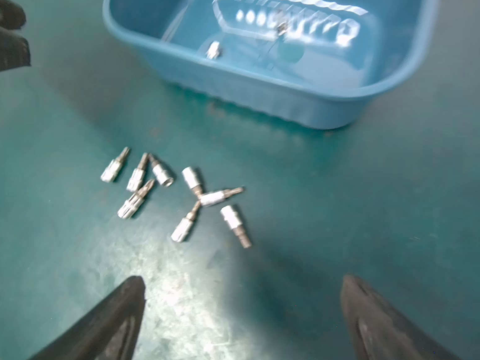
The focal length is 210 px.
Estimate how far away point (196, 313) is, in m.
0.16
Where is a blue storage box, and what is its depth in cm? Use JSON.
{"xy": [317, 48], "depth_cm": 22.3}
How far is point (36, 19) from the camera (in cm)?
29.0
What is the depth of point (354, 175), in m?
0.18
